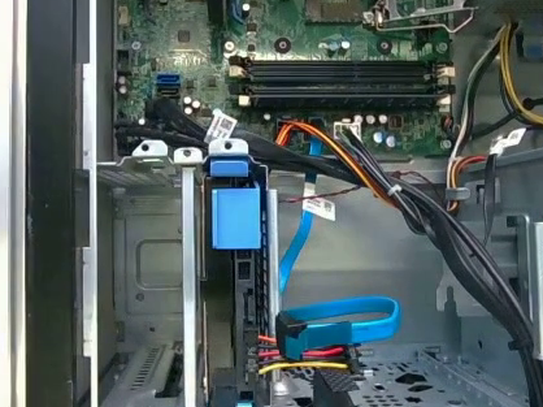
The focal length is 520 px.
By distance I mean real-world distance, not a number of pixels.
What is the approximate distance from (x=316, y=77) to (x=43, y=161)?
0.218m

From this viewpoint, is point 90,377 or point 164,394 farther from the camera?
point 164,394

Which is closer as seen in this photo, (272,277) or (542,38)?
(272,277)

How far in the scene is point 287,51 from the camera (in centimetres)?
37.2

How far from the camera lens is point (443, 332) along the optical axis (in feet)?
1.297

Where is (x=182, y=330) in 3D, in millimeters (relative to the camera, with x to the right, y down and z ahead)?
(-64, 92, 371)

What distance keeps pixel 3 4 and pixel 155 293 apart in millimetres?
244

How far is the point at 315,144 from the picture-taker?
336 mm

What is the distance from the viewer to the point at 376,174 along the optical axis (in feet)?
1.051

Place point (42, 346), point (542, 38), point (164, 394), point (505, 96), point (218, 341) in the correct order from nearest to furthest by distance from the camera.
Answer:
point (42, 346) → point (218, 341) → point (164, 394) → point (505, 96) → point (542, 38)

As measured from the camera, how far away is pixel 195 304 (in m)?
0.226

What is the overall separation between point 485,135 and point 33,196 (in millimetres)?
326

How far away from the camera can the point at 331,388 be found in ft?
0.475

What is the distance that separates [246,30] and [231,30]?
0.034ft

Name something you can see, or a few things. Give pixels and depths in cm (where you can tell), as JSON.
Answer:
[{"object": "blue data cable", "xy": [346, 324]}, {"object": "disk", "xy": [233, 216], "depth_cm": 22.4}]

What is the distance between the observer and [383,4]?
37.6 cm

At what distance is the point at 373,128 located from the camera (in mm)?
377

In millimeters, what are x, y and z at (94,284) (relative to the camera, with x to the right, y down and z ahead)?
(-73, 33, 207)
